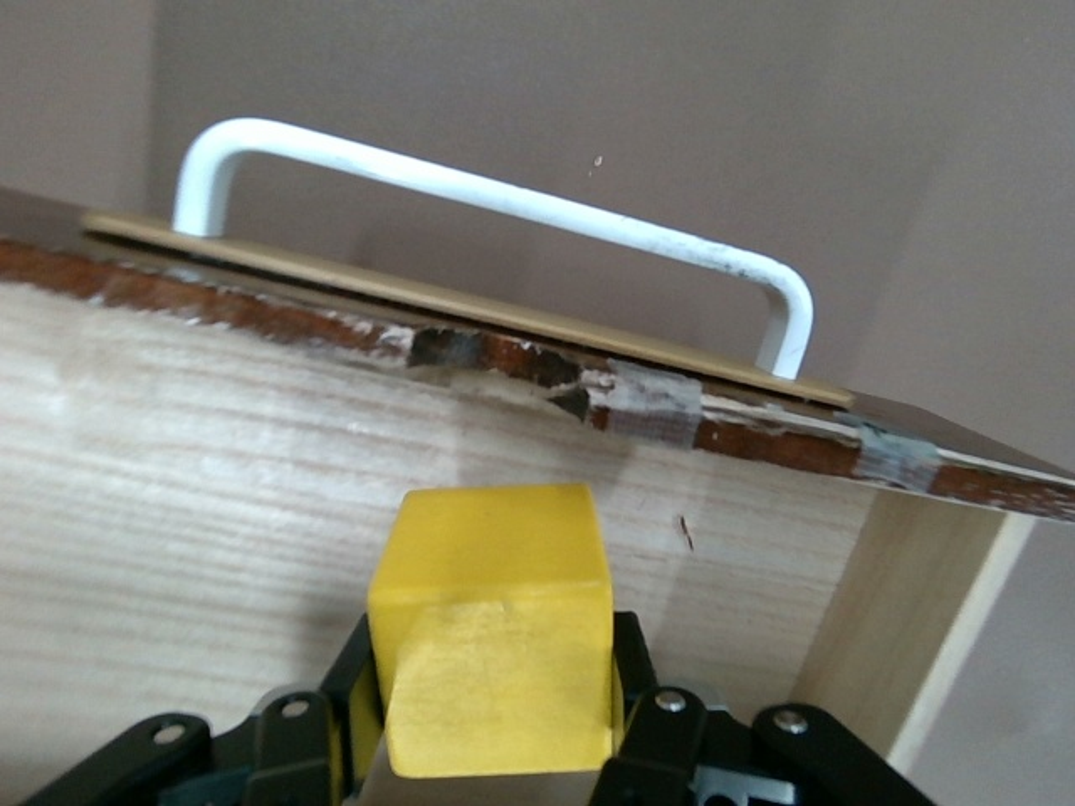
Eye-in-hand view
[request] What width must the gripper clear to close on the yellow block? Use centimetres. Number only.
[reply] 5
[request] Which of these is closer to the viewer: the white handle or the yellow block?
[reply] yellow block
